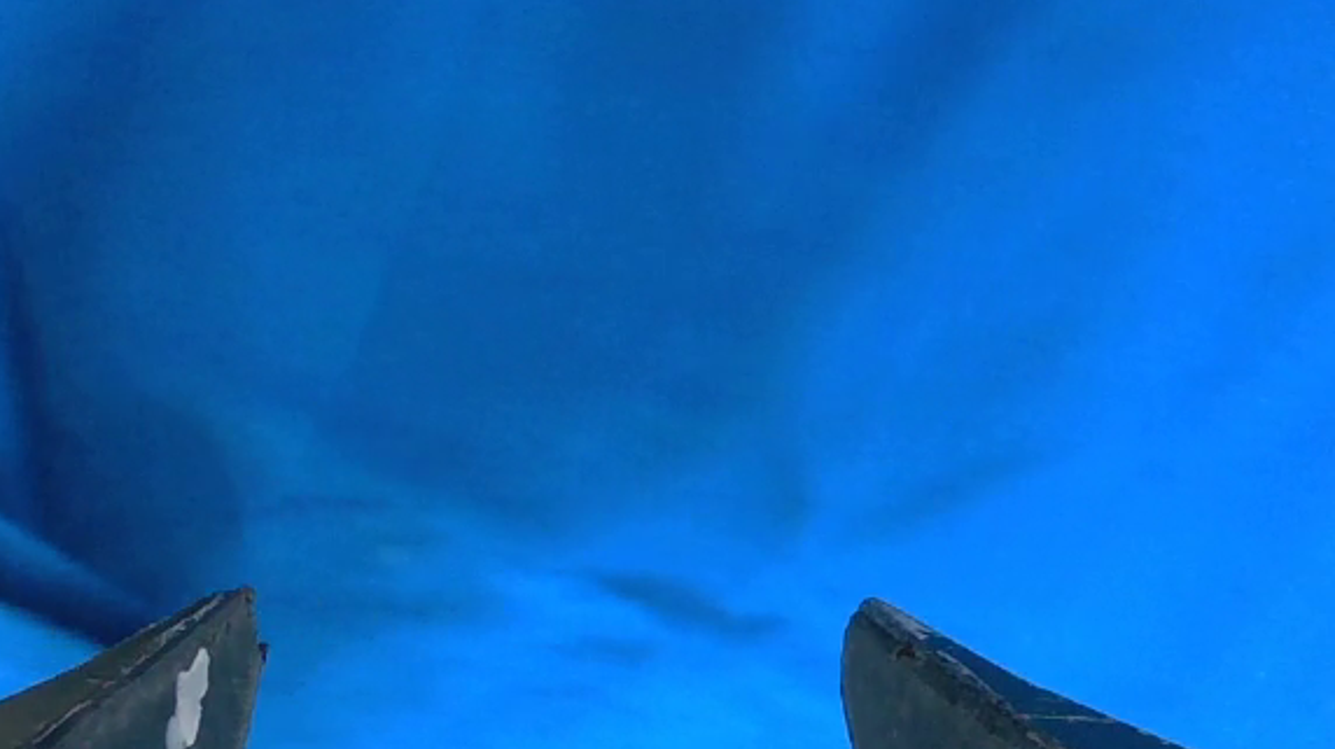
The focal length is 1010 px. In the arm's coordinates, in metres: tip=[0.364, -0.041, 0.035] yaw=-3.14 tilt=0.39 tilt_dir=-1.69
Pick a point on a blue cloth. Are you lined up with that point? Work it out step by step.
Blue cloth: at (586, 302)
Spot straight below the gripper: (534, 557)
Error right in the image ≈ 0.007 m
Error up in the image ≈ 0.043 m
Image right, in the arm's axes = (cos(yaw), sin(yaw)) = (cos(-3.14), sin(-3.14)) = (-1.000, -0.002)
Image up, in the arm's axes = (-sin(yaw), cos(yaw)) = (0.002, -1.000)
Move = error right × image right + error up × image up = 0.007 × (-1.000, -0.002) + 0.043 × (0.002, -1.000) = (-0.007, -0.043) m
Target = tip + move = (0.364, -0.041) + (-0.007, -0.043) = (0.357, -0.084) m
Distance to move = √((-0.007)² + (-0.043)²) = 0.044 m
Lined up (within 0.02 m)? 0.044 ≥ 0.02, so no
